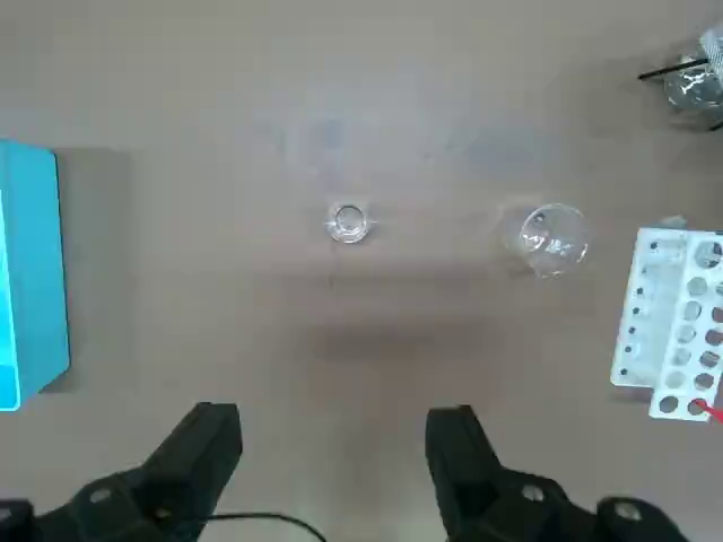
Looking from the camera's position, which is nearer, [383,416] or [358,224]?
[358,224]

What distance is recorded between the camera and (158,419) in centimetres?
62.9

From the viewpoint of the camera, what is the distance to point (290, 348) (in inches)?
23.84

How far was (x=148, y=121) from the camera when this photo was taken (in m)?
0.549

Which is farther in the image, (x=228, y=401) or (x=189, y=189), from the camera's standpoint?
(x=228, y=401)

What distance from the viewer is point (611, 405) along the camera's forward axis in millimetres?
618

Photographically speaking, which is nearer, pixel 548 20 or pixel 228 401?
pixel 548 20

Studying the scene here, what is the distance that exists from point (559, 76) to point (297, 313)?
0.450 m

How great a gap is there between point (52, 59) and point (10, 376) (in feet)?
1.311

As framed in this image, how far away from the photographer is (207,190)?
22.25 inches

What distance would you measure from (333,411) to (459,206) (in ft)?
1.096

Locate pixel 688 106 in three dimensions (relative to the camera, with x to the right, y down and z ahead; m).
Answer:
(0.402, -0.210, 0.538)

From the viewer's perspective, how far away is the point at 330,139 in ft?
1.810

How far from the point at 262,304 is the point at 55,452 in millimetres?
392

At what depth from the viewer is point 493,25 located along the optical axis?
20.62 inches

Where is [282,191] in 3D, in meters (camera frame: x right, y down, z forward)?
(-0.106, -0.109, 0.564)

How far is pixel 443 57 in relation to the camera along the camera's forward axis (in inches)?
20.92

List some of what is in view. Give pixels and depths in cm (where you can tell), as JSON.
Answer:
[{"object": "graduated cylinder", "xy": [350, 221], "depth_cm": 57.1}, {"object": "beaker", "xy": [552, 236]}]
